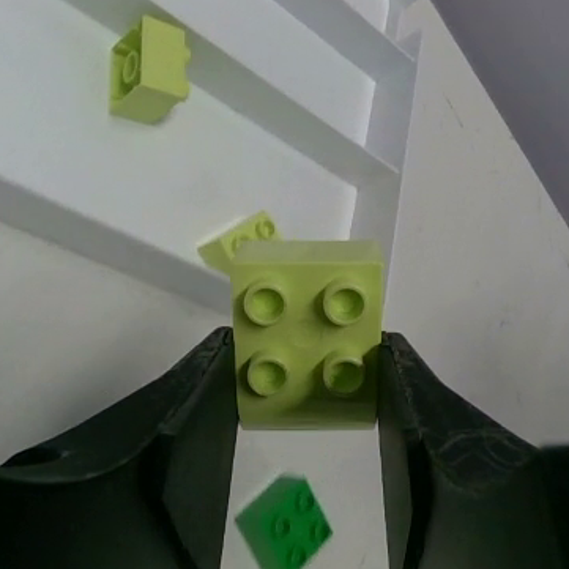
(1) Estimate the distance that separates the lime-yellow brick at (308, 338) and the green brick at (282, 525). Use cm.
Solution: 16.6 cm
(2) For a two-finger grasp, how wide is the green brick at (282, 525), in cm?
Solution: 3.6 cm
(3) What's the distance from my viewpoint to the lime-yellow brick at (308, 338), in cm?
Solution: 13.4 cm
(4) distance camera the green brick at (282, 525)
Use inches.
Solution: 10.6 in
